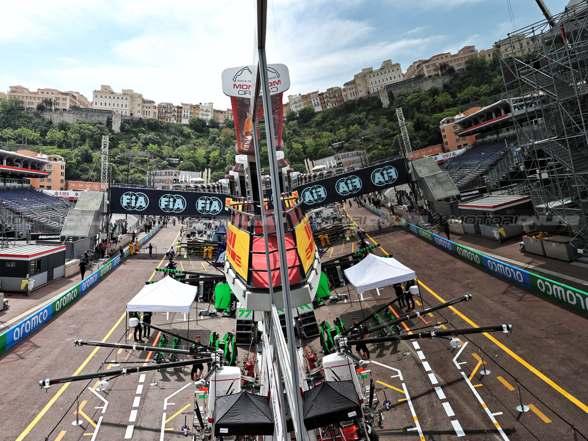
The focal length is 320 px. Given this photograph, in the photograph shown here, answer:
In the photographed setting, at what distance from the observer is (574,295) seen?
12546 millimetres

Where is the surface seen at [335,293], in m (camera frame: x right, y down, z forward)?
(2.42, 4.23, 18.70)

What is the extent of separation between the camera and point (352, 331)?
10.8 meters

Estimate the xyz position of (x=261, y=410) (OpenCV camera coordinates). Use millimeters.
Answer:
(-613, 3549, 5989)

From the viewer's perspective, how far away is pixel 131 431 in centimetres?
829

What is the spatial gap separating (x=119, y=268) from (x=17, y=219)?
1943 centimetres

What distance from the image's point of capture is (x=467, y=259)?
807 inches

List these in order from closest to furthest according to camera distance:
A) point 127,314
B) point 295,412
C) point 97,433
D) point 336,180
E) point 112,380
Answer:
point 295,412 < point 97,433 < point 112,380 < point 127,314 < point 336,180

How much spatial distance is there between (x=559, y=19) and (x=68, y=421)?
29129 millimetres

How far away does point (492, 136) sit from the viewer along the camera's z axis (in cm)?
5473

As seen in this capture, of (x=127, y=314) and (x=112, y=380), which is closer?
(x=112, y=380)

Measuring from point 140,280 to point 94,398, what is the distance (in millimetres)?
14221

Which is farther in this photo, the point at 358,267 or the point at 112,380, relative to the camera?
the point at 358,267

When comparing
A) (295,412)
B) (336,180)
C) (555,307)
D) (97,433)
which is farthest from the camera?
(336,180)

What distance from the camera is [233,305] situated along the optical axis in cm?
1491

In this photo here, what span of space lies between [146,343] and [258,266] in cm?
791

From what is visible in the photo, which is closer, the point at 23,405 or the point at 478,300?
the point at 23,405

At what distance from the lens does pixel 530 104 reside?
2201 centimetres

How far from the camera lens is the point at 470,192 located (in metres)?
33.8

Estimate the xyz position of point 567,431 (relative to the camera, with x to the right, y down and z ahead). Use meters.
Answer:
(5.95, 4.60, 7.12)

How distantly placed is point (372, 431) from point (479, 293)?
1166cm

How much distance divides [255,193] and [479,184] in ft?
103

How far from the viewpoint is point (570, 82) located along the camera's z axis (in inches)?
725
